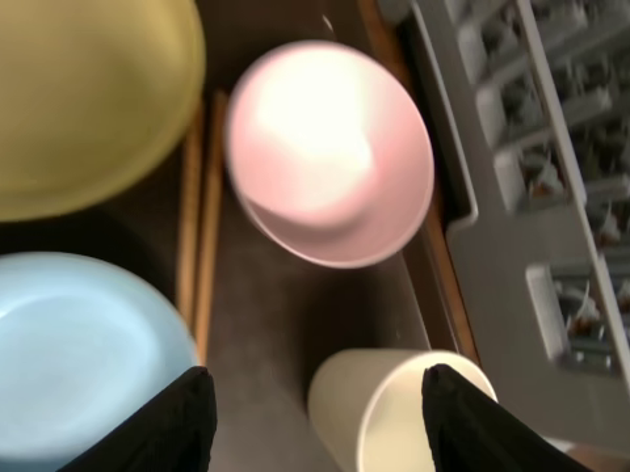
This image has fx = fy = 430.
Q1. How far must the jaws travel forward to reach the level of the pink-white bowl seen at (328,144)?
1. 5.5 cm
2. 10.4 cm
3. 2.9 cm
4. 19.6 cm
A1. 4. 19.6 cm

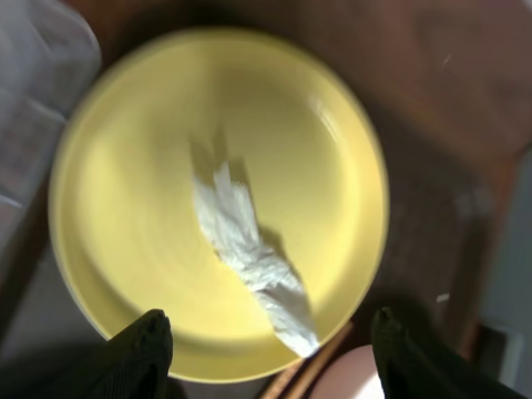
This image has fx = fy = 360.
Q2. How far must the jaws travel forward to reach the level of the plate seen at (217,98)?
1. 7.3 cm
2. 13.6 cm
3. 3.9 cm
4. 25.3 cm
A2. 2. 13.6 cm

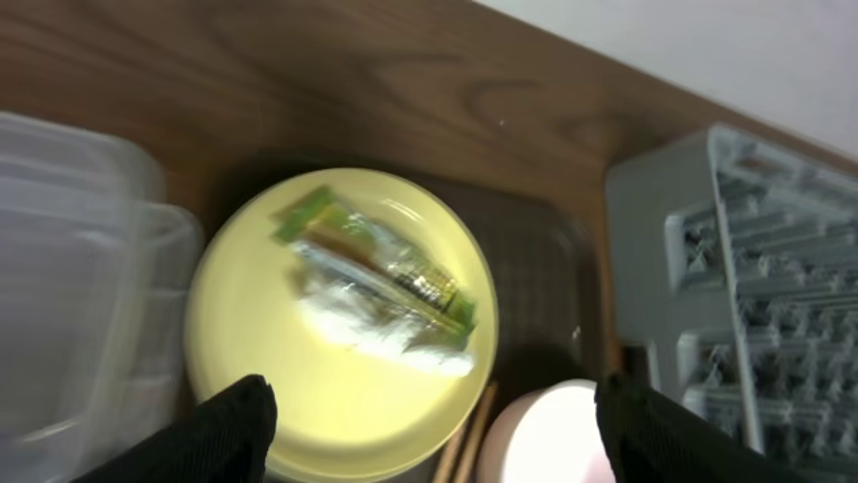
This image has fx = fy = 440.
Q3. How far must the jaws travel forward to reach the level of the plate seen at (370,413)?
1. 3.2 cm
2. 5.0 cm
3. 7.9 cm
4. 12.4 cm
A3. 4. 12.4 cm

